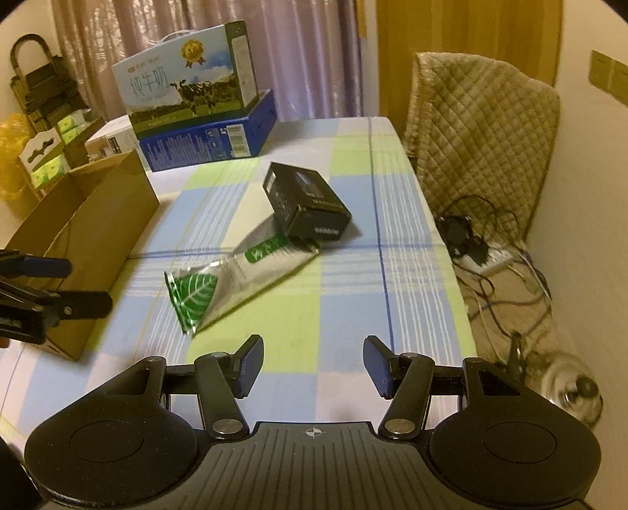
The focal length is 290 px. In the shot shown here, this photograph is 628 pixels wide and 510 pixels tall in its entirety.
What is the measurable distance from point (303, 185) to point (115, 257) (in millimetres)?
311

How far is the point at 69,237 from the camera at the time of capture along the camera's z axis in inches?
11.24

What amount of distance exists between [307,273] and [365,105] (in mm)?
1216

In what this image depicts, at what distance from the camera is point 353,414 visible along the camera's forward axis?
0.242 meters

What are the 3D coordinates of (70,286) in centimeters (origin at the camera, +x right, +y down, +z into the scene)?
(-32.1, 1.9, 28.9)

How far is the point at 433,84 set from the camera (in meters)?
0.512

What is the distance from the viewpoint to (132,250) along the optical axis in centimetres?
42.8

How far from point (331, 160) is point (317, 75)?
1.063 metres

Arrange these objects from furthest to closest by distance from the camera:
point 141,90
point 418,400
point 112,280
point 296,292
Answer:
point 141,90
point 112,280
point 296,292
point 418,400

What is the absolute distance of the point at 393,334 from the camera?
0.956 feet

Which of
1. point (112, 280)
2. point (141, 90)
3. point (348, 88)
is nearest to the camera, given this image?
point (112, 280)

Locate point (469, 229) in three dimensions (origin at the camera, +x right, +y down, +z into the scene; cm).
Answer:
(43.7, -11.8, 73.5)

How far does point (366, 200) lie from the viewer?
17.25 inches

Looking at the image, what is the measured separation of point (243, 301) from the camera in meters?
0.341

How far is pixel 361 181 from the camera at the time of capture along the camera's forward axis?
47.4cm

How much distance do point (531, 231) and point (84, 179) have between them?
1180 mm

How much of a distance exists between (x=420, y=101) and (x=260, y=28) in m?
1.098

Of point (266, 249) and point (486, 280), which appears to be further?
point (486, 280)

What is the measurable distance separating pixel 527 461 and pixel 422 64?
69.5cm

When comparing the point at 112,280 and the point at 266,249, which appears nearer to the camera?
the point at 266,249

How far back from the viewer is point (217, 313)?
32.1 centimetres

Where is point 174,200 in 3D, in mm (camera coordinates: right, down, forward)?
(-265, -136, 507)

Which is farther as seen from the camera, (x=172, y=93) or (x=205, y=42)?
(x=172, y=93)
